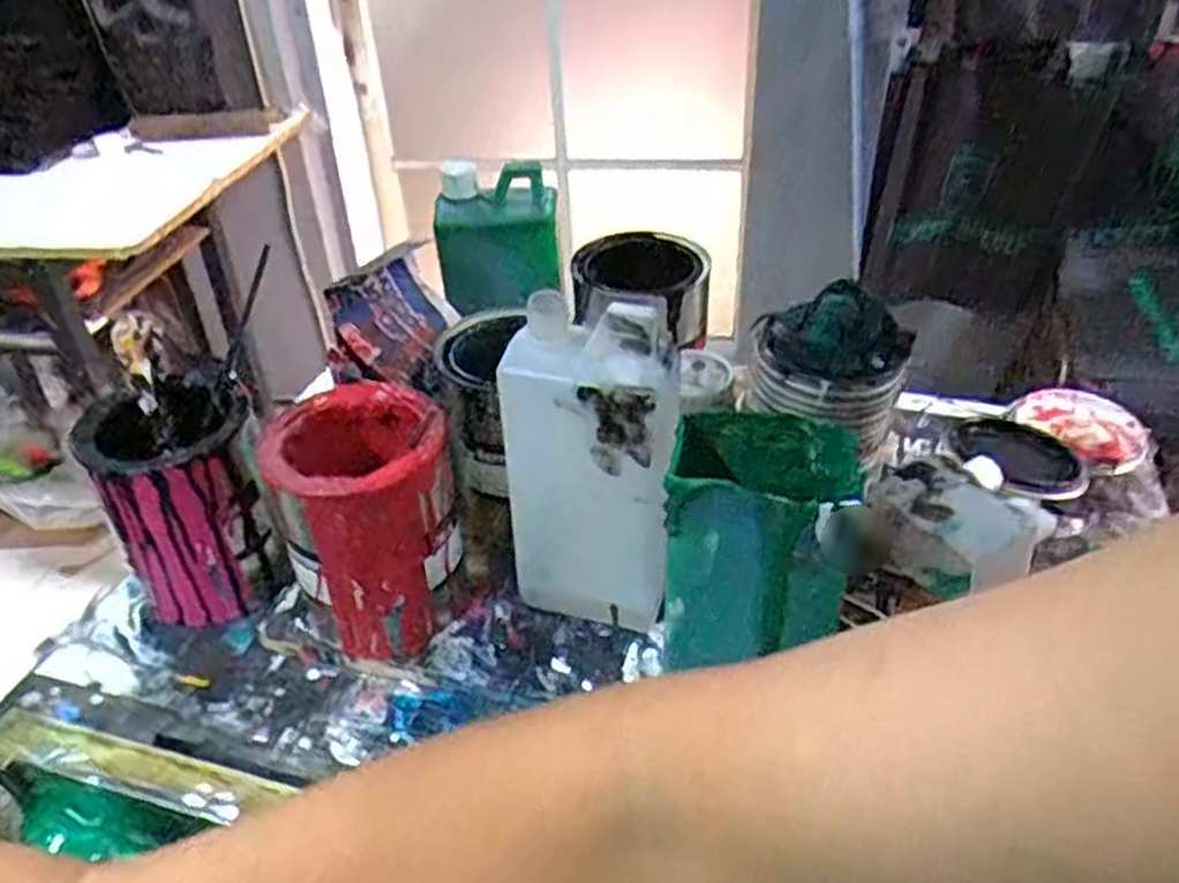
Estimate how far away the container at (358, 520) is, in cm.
58.5
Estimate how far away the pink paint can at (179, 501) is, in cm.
62.0
